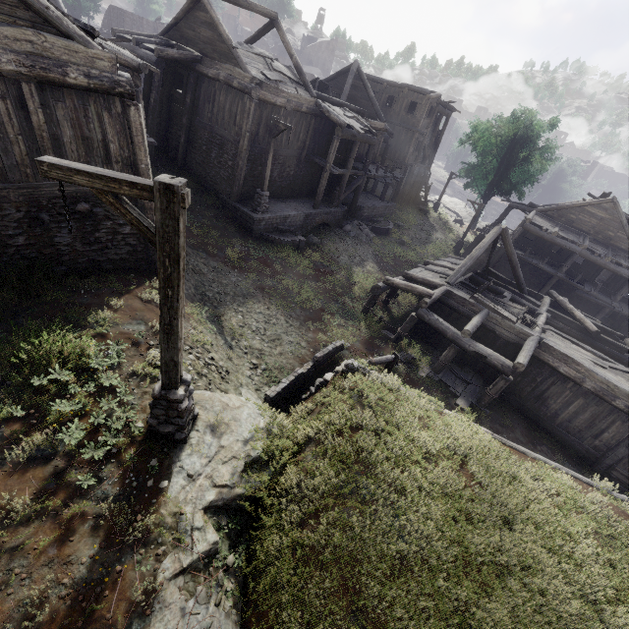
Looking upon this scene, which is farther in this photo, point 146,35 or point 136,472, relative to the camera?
point 146,35

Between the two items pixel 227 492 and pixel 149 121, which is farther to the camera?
pixel 149 121

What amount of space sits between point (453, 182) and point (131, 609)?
86.3 metres

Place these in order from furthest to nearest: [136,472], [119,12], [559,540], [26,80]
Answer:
[119,12] > [26,80] > [559,540] > [136,472]

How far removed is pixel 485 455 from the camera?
721 cm

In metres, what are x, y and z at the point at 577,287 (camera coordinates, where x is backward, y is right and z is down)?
(-25.72, 21.50, -2.21)

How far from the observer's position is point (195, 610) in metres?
4.47

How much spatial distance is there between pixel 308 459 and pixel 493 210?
75.8 metres

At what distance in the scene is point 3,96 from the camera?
643 cm

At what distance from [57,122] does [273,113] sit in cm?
1258

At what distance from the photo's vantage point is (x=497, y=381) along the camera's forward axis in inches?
516

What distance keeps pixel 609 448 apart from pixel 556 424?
1.86 metres

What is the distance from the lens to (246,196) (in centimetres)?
1888

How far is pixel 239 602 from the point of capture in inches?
193

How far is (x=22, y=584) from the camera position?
4051mm

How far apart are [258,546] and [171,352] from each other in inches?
148

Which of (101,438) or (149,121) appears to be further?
(149,121)

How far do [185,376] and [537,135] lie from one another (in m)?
40.5

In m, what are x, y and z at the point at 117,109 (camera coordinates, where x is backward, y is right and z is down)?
(-7.83, -4.91, -5.10)

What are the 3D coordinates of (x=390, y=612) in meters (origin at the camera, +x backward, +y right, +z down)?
(-4.61, 1.12, 4.37)

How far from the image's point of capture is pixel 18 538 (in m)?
4.38

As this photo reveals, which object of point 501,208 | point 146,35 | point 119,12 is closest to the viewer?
point 146,35

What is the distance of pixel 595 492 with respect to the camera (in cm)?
783
